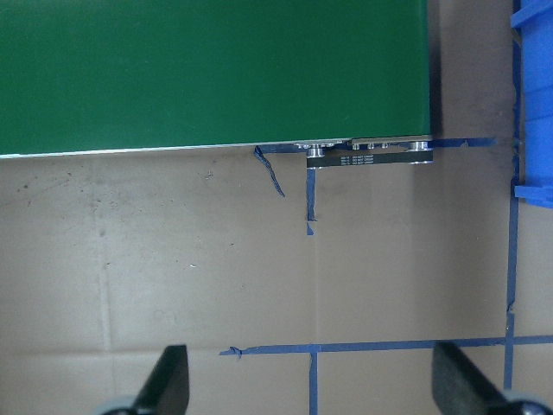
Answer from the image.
Which is farther out, the spot at (241,56) or the spot at (503,277)? Answer in JSON.
Answer: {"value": "spot at (503,277)"}
How far does the camera sit from the spot at (408,337)? Answer in m. Round it. Answer in JSON.
Answer: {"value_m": 0.48}
camera to the spot at (282,353) distance pls
Answer in m. Round it. Answer in JSON.
Answer: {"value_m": 0.48}
Length of the straight line joining the spot at (282,353) and the spot at (503,277)? Answer in m. Round it. Answer in JSON.
Answer: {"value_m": 0.28}
Along the viewing direction, how far away is the spot at (31,176)? Answer in m. Round it. Answer in JSON.
Answer: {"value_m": 0.46}
Check whether the distance from the camera to the spot at (112,270) is below 0.69 m. Answer in JSON.
Answer: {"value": true}
distance the spot at (112,270) and the spot at (408,337)
Answer in m. Round it. Answer in JSON.
Answer: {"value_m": 0.36}
Quick one: depth of the spot at (491,265)? Answer in m. Round it. Answer in JSON.
Answer: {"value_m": 0.48}
